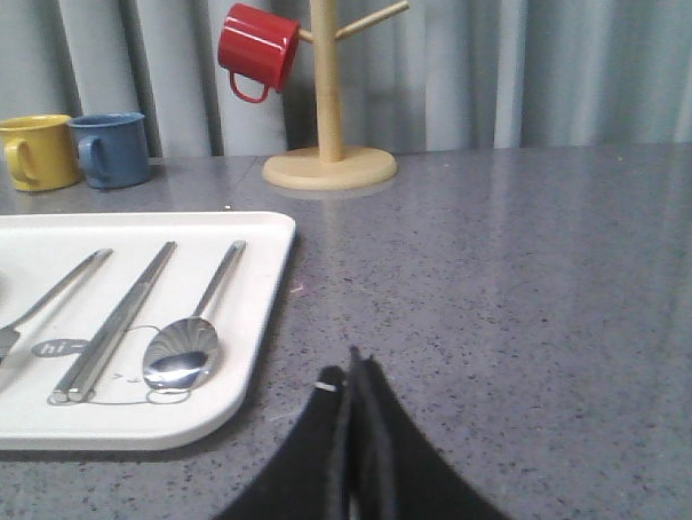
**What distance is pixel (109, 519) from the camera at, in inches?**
8.1in.

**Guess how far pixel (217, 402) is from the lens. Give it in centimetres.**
26.2cm.

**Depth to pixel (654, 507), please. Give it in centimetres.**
20.4cm.

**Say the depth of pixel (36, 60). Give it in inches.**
26.5in.

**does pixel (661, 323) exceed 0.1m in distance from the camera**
Yes.

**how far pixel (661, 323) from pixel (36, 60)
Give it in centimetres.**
70.7cm.

